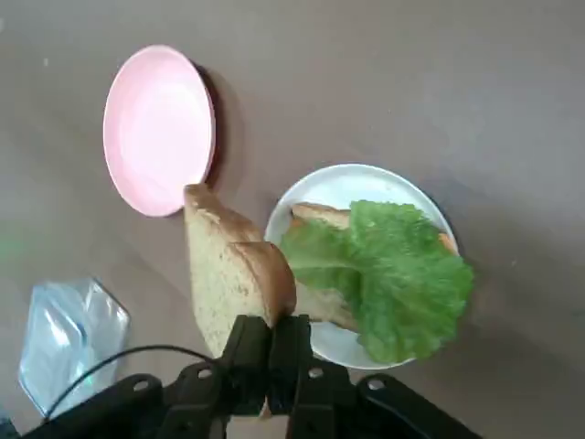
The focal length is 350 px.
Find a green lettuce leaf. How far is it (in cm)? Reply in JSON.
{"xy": [403, 283], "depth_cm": 27.0}
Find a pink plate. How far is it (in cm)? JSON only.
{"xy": [159, 123], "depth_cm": 44.9}
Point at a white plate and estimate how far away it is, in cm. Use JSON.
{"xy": [338, 185], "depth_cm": 32.7}
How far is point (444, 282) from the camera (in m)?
0.257
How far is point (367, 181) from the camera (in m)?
0.313
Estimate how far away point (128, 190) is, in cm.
46.6
